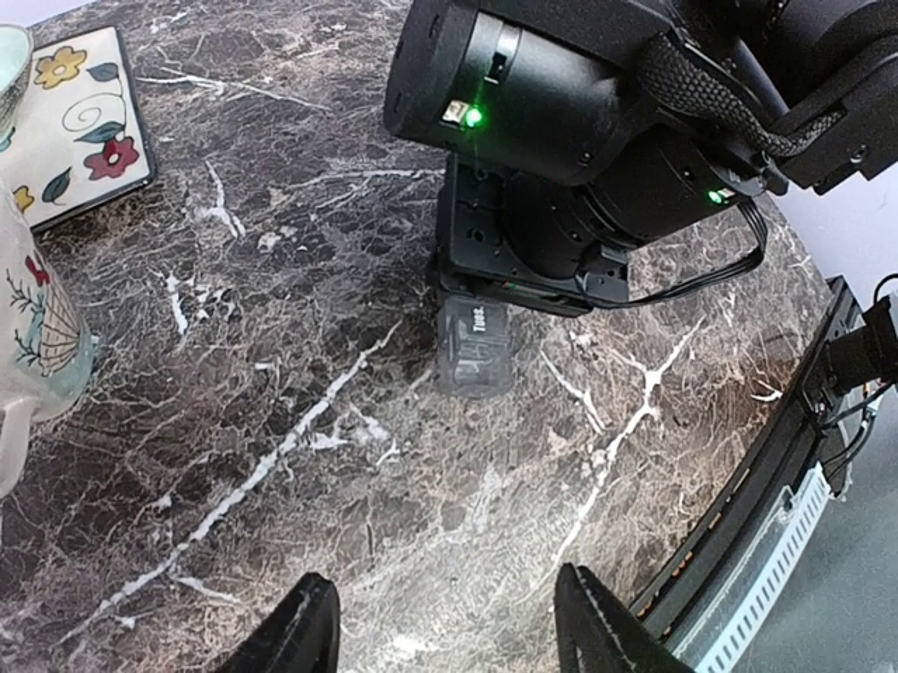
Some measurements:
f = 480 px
Q1. In the camera on the hand, the square flowered plate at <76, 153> is how much up or down from the gripper center line? I need it in cm.
A1. 10.2 up

Q2. In the camera on the hand, the white patterned mug at <45, 337> is how much up or down from the gripper center line? I need it in cm.
A2. 2.2 up

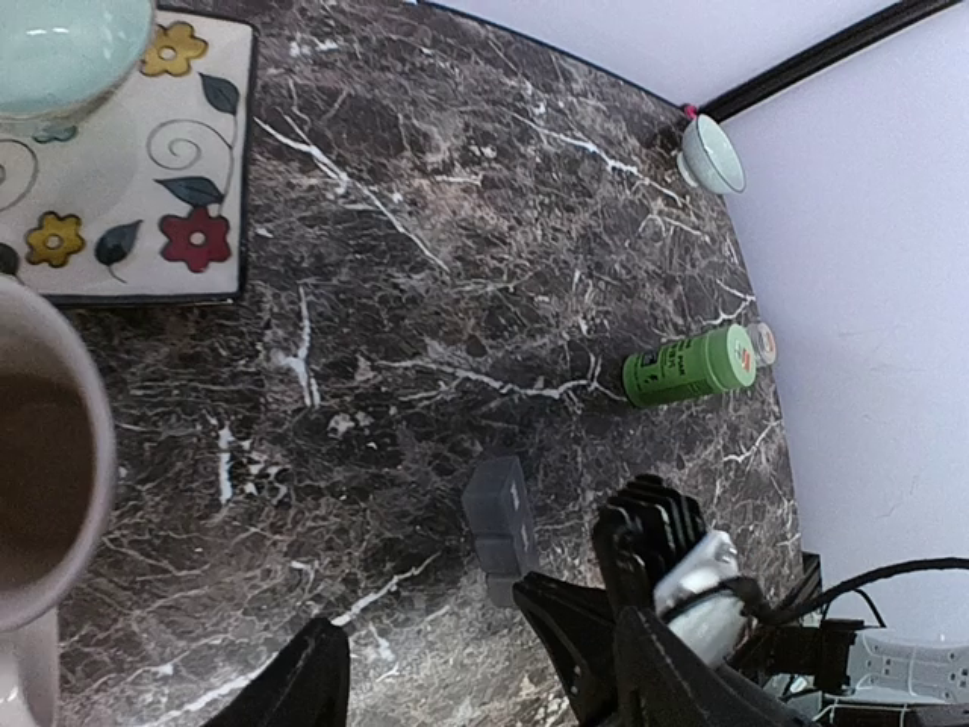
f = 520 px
Q3. In the camera on the hand, the square flowered plate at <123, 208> is how much up or down from the gripper center line? I need it in cm.
A3. 7.2 up

Q4. In the camera on the hand, the white mug at <41, 347> is how much up or down from the gripper center line? I need it in cm.
A4. 4.3 up

